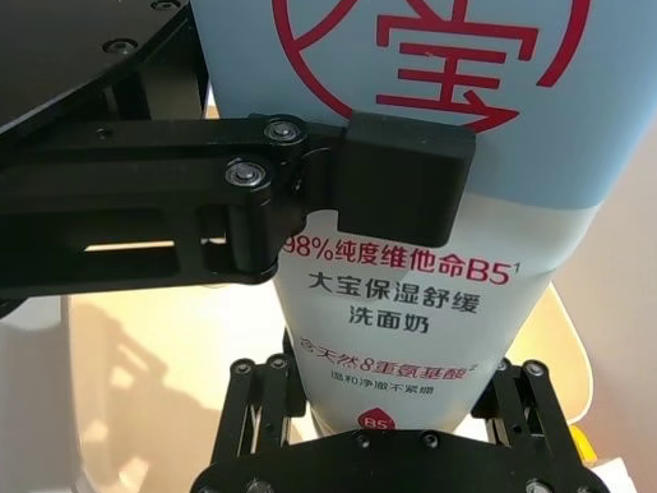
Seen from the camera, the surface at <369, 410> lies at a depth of 12.2 cm.
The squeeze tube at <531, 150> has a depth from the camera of 6.9 cm.
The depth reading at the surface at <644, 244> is 34.2 cm.
